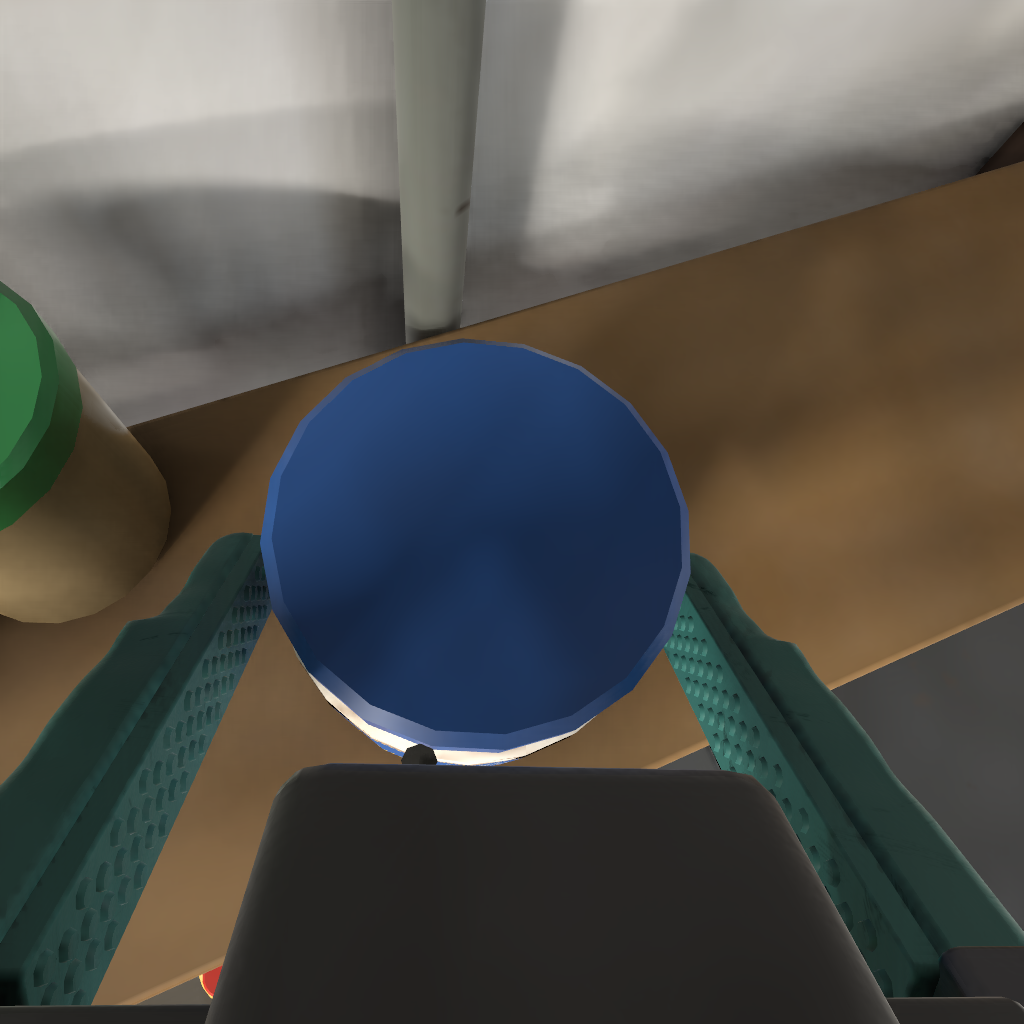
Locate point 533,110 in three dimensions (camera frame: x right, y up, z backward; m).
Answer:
(0.005, 0.102, -0.201)

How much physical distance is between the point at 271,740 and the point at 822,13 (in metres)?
0.23

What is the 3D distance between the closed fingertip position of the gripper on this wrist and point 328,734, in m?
0.06

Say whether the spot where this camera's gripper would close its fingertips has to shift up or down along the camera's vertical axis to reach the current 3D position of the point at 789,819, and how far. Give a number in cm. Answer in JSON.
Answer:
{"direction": "down", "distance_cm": 2.6}

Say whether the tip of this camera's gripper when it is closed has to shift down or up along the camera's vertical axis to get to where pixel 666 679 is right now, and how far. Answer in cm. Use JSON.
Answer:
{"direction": "down", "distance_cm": 2.8}

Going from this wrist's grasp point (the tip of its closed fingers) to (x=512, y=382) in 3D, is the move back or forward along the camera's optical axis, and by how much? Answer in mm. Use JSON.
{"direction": "back", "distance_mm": 41}

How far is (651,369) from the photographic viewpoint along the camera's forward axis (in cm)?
22.9

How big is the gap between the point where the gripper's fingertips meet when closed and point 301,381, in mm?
85

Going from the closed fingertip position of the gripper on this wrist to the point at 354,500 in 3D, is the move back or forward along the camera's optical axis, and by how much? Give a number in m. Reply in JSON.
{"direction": "back", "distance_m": 0.050}

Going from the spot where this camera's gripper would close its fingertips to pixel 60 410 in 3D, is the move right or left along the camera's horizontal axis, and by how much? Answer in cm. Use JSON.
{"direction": "left", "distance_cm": 7.0}

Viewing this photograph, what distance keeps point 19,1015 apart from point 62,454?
0.11m

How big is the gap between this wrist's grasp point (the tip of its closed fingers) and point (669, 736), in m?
0.07

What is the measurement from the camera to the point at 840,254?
0.25 meters

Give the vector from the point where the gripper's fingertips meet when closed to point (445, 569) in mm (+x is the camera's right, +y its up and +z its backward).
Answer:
(0, 6, 52)

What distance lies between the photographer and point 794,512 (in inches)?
8.62

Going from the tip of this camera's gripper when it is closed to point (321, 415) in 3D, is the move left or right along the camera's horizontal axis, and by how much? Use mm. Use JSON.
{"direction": "left", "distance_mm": 20}

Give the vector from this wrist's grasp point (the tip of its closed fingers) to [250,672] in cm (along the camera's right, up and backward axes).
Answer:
(-5.4, -2.4, -2.2)

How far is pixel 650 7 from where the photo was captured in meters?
0.18

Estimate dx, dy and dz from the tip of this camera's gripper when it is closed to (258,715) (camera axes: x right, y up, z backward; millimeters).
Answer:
(-51, -34, -19)

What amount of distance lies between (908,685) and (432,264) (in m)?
0.44
